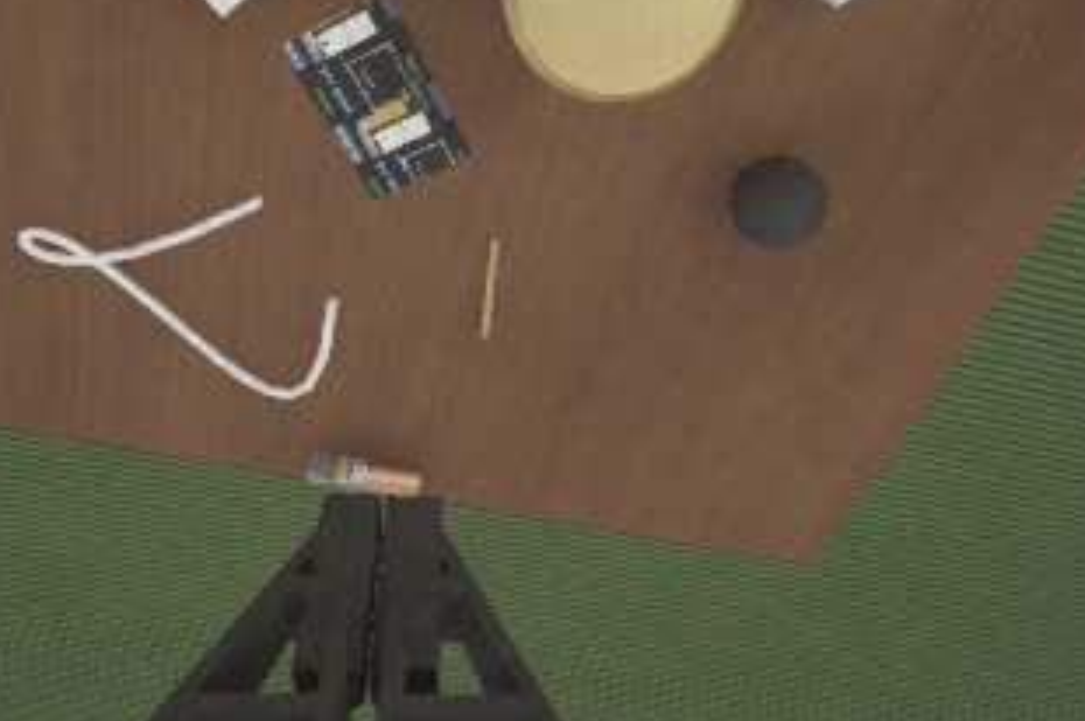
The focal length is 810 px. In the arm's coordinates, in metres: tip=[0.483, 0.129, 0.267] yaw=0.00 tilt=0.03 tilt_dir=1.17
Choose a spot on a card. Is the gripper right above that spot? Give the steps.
Card: at (376, 96)
Where the gripper would land: (427, 22)
Gap right in the image ≈ -0.023 m
Gap up in the image ≈ -0.034 m
Image right, in the arm's axes = (cos(yaw), sin(yaw)) = (cos(0.00), sin(0.00)) = (1.000, 0.000)
Image up, in the arm's axes = (-sin(yaw), cos(yaw)) = (0.000, 1.000)
Move = gap right · image right + gap up · image up = -0.023 · (1.000, 0.000) + (-0.034) · (0.000, 1.000) = (-0.023, -0.034) m
New position = tip + move = (0.483, 0.129) + (-0.023, -0.034) = (0.460, 0.095) m
Length of the move = √((-0.023)² + (-0.034)²) = 0.041 m
Lined up (within 0.02 m)? 0.041 ≥ 0.02, so no
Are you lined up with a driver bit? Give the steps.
Driver bit: at (488, 285)
Where the gripper would land: (427, 22)
Gap right in the image ≈ 0.031 m
Gap up in the image ≈ -0.134 m
Image right, in the arm's axes = (cos(yaw), sin(yaw)) = (cos(0.00), sin(0.00)) = (1.000, 0.000)
Image up, in the arm's axes = (-sin(yaw), cos(yaw)) = (0.000, 1.000)
Move = gap right · image right + gap up · image up = 0.031 · (1.000, 0.000) + (-0.134) · (0.000, 1.000) = (0.031, -0.134) m
New position = tip + move = (0.483, 0.129) + (0.031, -0.134) = (0.514, -0.005) m
Length of the move = √(0.031² + (-0.134)²) = 0.138 m
Lined up (within 0.02 m)? 0.138 ≥ 0.02, so no
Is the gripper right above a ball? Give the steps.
Ball: at (778, 201)
Where the gripper would land: (427, 22)
Gap right in the image ≈ 0.156 m
Gap up in the image ≈ -0.067 m
Image right, in the arm's axes = (cos(yaw), sin(yaw)) = (cos(0.00), sin(0.00)) = (1.000, 0.000)
Image up, in the arm's axes = (-sin(yaw), cos(yaw)) = (0.000, 1.000)
Move = gap right · image right + gap up · image up = 0.156 · (1.000, 0.000) + (-0.067) · (0.000, 1.000) = (0.156, -0.067) m
New position = tip + move = (0.483, 0.129) + (0.156, -0.067) = (0.639, 0.062) m
Length of the move = √(0.156² + (-0.067)²) = 0.170 m
Lined up (within 0.02 m)? 0.170 ≥ 0.02, so no
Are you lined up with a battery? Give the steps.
Battery: at (362, 474)
Where the gripper would land: (427, 22)
Gap right in the image ≈ -0.039 m
Gap up in the image ≈ -0.259 m
Image right, in the arm's axes = (cos(yaw), sin(yaw)) = (cos(0.00), sin(0.00)) = (1.000, 0.000)
Image up, in the arm's axes = (-sin(yaw), cos(yaw)) = (0.000, 1.000)
Move = gap right · image right + gap up · image up = -0.039 · (1.000, 0.000) + (-0.259) · (0.000, 1.000) = (-0.039, -0.259) m
New position = tip + move = (0.483, 0.129) + (-0.039, -0.259) = (0.444, -0.130) m
Length of the move = √((-0.039)² + (-0.259)²) = 0.262 m
Lined up (within 0.02 m)? 0.262 ≥ 0.02, so no
